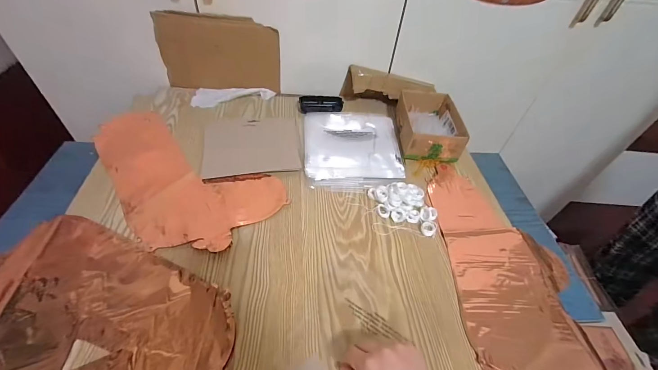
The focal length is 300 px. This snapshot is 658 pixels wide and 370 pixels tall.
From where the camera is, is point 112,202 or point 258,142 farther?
point 258,142

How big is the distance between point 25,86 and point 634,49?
1836 millimetres

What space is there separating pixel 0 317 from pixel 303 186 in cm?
46.4

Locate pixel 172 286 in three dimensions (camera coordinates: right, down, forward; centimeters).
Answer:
(-22.9, 15.0, 44.0)

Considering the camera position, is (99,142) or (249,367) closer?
(249,367)

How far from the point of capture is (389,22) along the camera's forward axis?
742mm

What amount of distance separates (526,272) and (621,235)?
31.28 inches

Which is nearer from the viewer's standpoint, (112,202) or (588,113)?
(112,202)

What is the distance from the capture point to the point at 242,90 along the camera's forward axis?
791mm

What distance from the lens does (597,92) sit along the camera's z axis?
1.111 meters

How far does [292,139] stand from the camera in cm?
67.9

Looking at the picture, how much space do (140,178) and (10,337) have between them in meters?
0.310

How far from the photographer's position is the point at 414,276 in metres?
0.486

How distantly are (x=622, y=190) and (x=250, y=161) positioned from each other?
1.337 metres

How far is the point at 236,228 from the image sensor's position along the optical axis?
0.514 meters

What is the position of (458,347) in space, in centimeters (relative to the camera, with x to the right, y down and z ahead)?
(18.1, 22.7, 42.0)

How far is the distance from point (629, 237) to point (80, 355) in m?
1.403

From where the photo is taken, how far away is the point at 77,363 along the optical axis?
1.206 ft

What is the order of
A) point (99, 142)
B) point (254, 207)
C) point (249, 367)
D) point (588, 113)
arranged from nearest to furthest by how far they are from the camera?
1. point (249, 367)
2. point (254, 207)
3. point (99, 142)
4. point (588, 113)

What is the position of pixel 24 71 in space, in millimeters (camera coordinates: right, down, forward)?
(-806, -301, 795)

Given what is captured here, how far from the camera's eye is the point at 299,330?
417 millimetres

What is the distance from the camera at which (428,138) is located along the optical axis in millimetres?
635

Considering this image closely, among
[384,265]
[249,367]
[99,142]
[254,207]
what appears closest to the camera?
[249,367]
